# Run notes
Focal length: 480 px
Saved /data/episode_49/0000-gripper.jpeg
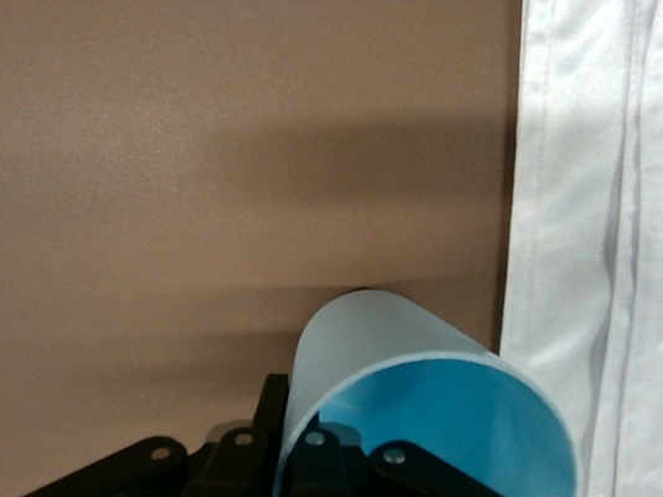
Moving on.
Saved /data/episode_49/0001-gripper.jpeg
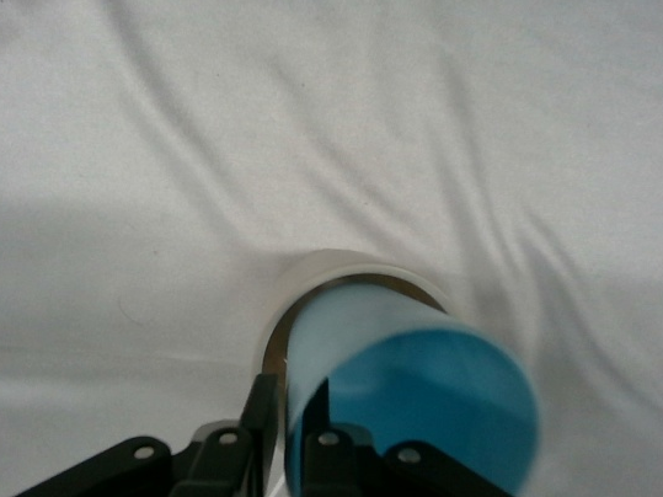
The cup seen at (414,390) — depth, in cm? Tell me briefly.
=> The cup seen at (414,390) sits 19.7 centimetres from the camera.
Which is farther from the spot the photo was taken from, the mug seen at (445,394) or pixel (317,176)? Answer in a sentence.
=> From the camera's viewpoint, the farther of the mug seen at (445,394) and pixel (317,176) is pixel (317,176).
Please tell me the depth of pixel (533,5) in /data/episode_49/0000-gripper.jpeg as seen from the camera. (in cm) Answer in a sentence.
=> The camera sees pixel (533,5) in /data/episode_49/0000-gripper.jpeg at a depth of 17.0 centimetres.
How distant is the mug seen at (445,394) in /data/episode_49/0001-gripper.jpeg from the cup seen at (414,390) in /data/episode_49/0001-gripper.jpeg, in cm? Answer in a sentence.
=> The distance of the cup seen at (414,390) in /data/episode_49/0001-gripper.jpeg from the mug seen at (445,394) in /data/episode_49/0001-gripper.jpeg is about 1.4 centimetres.
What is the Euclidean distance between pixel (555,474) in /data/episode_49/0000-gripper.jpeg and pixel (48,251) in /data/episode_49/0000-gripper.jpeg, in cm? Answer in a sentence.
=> A straight line from pixel (555,474) in /data/episode_49/0000-gripper.jpeg to pixel (48,251) in /data/episode_49/0000-gripper.jpeg would be 19.0 centimetres long.
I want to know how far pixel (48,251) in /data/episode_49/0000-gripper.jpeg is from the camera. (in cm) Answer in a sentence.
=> Pixel (48,251) in /data/episode_49/0000-gripper.jpeg has a depth from the camera of 18.3 centimetres.
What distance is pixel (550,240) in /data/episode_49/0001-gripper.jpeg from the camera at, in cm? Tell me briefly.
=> Measured from the camera, pixel (550,240) in /data/episode_49/0001-gripper.jpeg is 28.9 centimetres away.
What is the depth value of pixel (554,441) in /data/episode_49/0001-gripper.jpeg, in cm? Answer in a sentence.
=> From where the picture was taken, pixel (554,441) in /data/episode_49/0001-gripper.jpeg is about 30.4 centimetres away.
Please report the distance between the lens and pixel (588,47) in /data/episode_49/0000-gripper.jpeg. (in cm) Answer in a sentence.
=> The picture puts pixel (588,47) in /data/episode_49/0000-gripper.jpeg at a depth of 17.4 centimetres.
